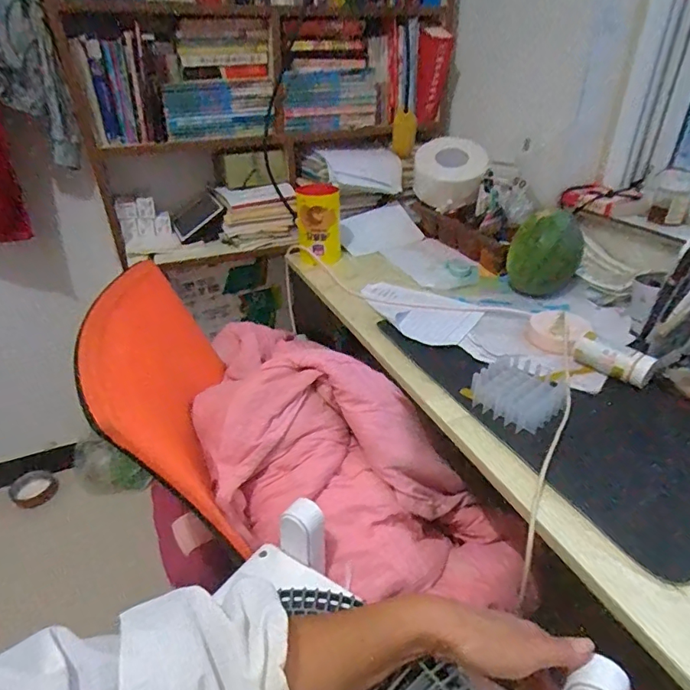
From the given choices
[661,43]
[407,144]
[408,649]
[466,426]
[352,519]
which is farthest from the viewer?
[407,144]

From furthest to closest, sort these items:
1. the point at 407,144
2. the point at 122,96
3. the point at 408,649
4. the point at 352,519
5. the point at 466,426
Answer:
the point at 407,144 → the point at 122,96 → the point at 466,426 → the point at 352,519 → the point at 408,649

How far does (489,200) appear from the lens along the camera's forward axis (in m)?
1.20

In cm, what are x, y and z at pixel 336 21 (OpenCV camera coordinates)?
(-2.4, -87.2, 126.9)

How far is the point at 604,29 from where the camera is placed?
1057mm

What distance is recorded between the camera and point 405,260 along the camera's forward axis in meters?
1.24

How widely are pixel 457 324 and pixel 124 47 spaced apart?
90.8 cm

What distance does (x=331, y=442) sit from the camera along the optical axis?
643 millimetres

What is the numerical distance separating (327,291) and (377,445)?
1.559 feet

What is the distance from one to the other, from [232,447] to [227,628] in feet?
1.00

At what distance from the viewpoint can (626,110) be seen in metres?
1.09

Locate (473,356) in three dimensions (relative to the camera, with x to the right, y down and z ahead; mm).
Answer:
(216, 19, 794)

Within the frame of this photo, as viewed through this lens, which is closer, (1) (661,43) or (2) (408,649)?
(2) (408,649)

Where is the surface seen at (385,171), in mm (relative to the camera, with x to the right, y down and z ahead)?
(113, -489, 1331)

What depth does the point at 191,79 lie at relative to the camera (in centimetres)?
117.7

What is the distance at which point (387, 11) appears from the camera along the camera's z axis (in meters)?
1.29

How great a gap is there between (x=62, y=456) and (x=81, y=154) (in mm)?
1030

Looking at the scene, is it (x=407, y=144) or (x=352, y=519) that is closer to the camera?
(x=352, y=519)

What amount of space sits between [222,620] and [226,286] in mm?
1203

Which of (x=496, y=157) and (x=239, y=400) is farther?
(x=496, y=157)

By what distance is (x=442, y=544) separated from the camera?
640 mm

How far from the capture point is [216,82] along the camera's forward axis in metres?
1.20

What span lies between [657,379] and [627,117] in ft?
2.32
